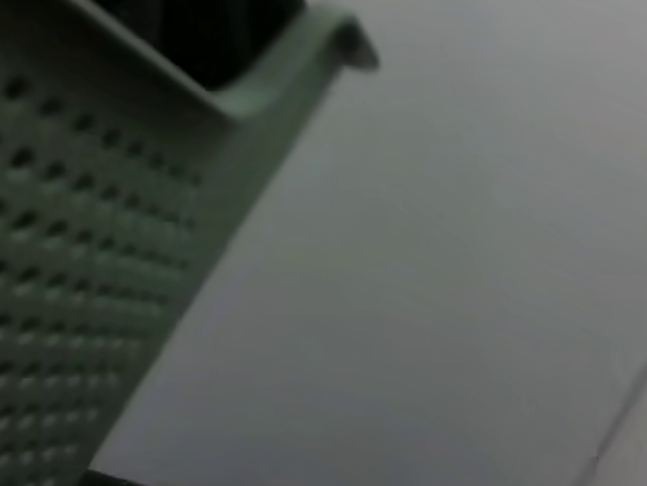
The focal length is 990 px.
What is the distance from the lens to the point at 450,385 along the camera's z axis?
0.580 meters

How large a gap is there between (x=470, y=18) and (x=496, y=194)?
9.8 cm

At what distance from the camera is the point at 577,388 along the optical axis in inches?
24.56

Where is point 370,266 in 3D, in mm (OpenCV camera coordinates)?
(25, 13, 530)

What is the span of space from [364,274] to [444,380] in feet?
0.300

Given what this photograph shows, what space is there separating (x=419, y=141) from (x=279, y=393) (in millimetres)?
153

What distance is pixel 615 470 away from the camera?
2.167 ft

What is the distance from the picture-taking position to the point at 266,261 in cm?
50.4

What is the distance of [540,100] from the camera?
0.528 meters

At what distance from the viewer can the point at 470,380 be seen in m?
0.585

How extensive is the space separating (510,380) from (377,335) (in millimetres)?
102

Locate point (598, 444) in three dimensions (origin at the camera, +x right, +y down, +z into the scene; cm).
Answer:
(17.5, 12.8, 64.8)

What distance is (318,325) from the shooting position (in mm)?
529

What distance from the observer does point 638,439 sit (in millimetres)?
660

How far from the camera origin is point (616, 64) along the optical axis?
0.534m

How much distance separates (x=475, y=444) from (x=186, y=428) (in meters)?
0.185

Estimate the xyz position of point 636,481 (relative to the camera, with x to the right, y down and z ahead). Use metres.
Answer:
(0.205, 0.157, 0.673)

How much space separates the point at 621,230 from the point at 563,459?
15.3 centimetres
